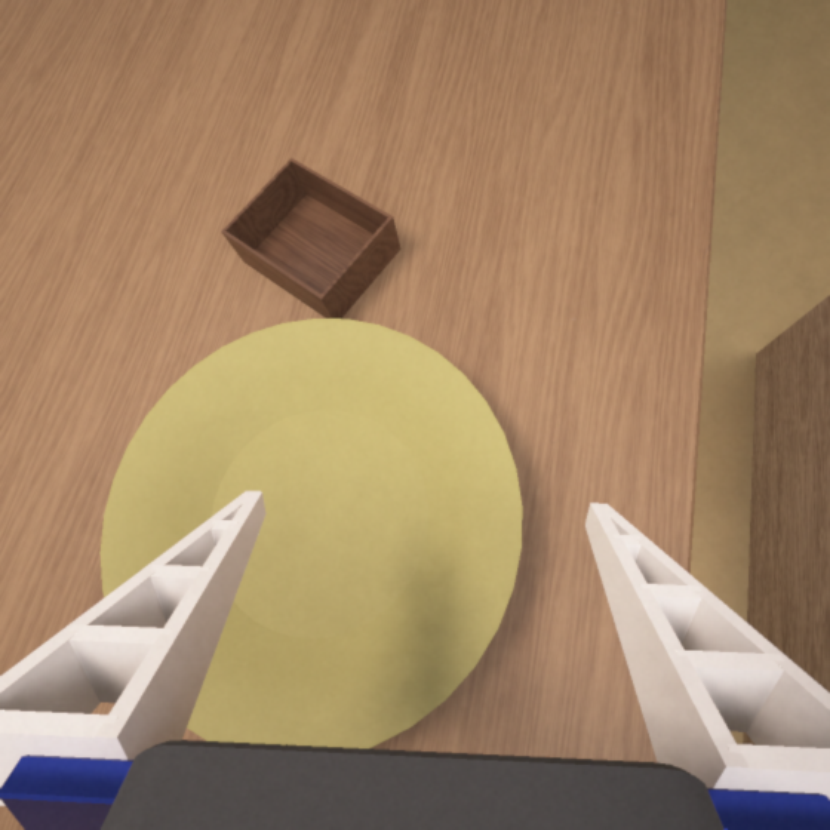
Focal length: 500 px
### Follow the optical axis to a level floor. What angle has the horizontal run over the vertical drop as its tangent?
19°

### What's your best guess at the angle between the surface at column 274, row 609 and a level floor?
0°

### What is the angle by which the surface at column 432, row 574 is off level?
24°

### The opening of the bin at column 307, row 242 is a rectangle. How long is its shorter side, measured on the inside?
5.2 cm

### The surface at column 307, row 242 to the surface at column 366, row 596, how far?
19.0 cm

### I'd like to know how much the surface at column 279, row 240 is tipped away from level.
0°

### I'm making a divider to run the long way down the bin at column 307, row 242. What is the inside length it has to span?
6.7 cm

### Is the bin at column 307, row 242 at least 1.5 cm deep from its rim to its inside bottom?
yes

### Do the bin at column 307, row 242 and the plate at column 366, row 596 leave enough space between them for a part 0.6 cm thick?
yes

